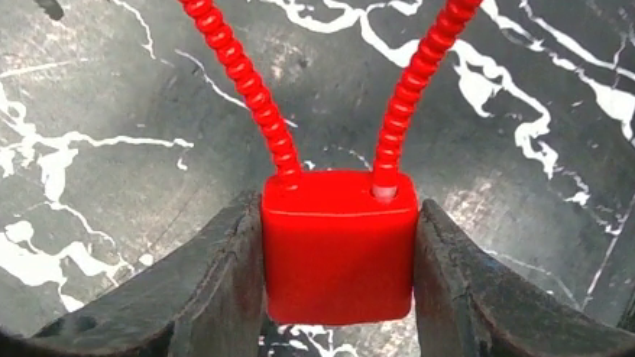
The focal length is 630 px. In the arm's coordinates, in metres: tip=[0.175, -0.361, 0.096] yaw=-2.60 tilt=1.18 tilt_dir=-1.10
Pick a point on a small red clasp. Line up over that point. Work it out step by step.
Small red clasp: at (337, 234)
Going straight down, the gripper lands at: (340, 210)
Offset right in the picture ≈ -0.004 m
Offset up in the picture ≈ -0.008 m
Picture right, in the arm's axes = (cos(yaw), sin(yaw)) = (cos(-2.60), sin(-2.60)) = (-0.857, -0.516)
Picture up, in the arm's axes = (-sin(yaw), cos(yaw)) = (0.516, -0.857)
Move = offset right × picture right + offset up × picture up = -0.004 × (-0.857, -0.516) + (-0.008) × (0.516, -0.857) = (-0.001, 0.009) m
Target = tip + move = (0.175, -0.361) + (-0.001, 0.009) = (0.174, -0.352) m
Length of the move = √((-0.001)² + 0.009²) = 0.009 m
Lined up before moving (within 0.02 m)? 0.009 < 0.02, so yes
